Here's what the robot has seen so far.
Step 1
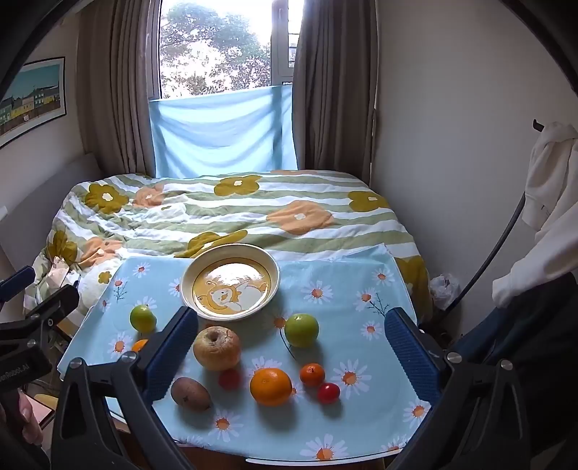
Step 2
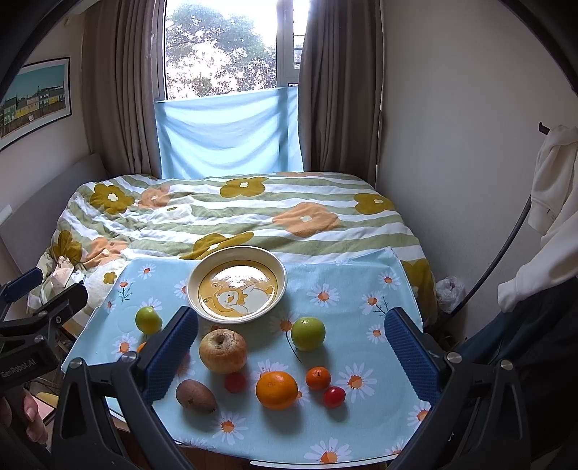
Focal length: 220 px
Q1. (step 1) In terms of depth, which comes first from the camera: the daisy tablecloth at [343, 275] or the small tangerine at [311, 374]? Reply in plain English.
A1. That would be the small tangerine.

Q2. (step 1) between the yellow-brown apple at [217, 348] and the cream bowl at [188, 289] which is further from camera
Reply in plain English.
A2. The cream bowl.

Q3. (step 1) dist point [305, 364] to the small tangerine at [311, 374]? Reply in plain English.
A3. I'd say 4.1cm.

